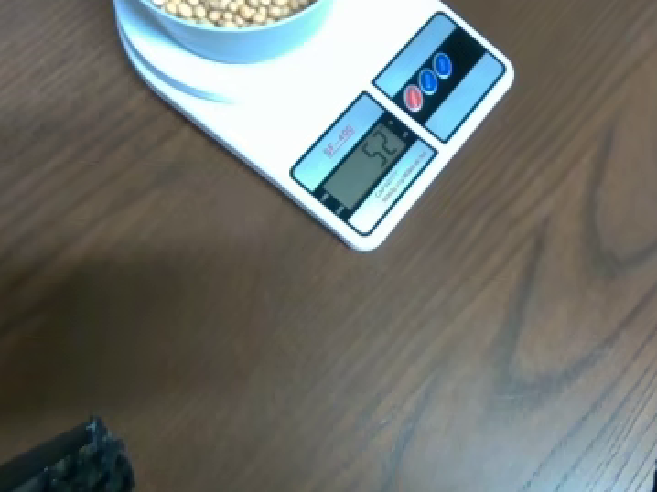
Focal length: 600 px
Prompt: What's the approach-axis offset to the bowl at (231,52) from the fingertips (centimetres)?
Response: 23.9 centimetres.

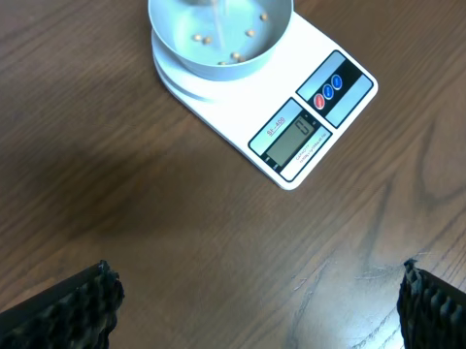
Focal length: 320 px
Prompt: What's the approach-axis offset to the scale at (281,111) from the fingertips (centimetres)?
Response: 23.3 centimetres.

